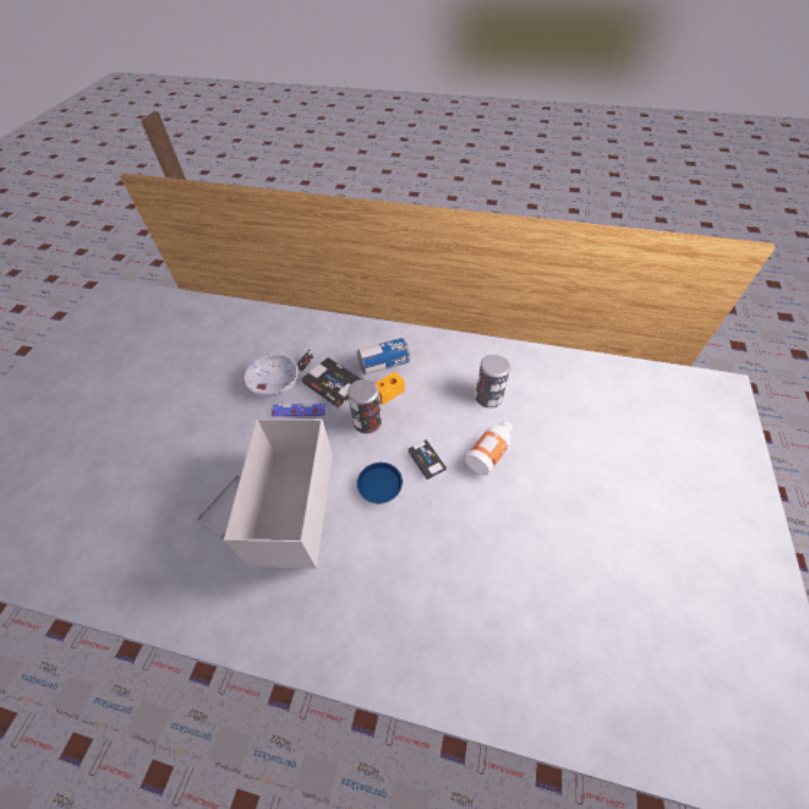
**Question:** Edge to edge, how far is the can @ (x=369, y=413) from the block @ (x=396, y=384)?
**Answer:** 2.7 centimeters

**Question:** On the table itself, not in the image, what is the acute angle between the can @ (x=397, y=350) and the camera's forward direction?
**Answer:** 72 degrees

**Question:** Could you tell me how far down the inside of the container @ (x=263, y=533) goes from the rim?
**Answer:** 13.8 centimeters

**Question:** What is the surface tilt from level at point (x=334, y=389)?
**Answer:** 1 degree

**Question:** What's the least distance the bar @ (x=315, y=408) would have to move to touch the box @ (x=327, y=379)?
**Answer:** 1.1 centimeters

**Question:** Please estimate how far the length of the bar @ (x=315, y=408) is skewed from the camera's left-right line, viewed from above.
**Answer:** 0 degrees

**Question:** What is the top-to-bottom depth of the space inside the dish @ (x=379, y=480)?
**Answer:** 1.2 centimeters

